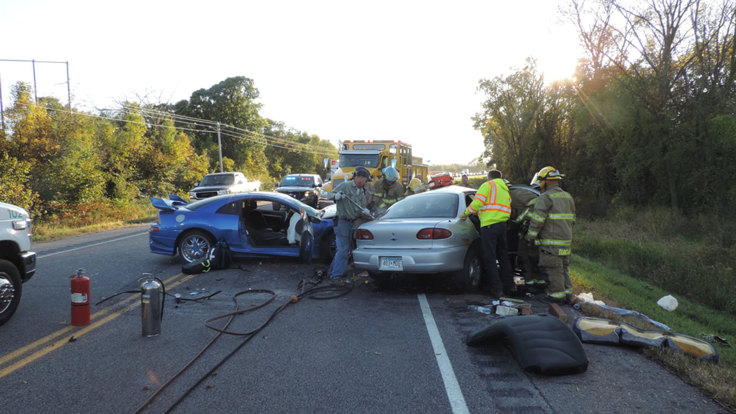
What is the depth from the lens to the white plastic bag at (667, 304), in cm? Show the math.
Opposite edges: (660, 298), (676, 309)
Real size across the view ≈ 32.1 cm
Size in pixels = √((676 − 660)² + (309 − 298)²) = 19 px
Focal length ≈ 470 px
Depth = focal length × real size / size in pixels = 470 × 32.1 / 19 = 794.1 cm
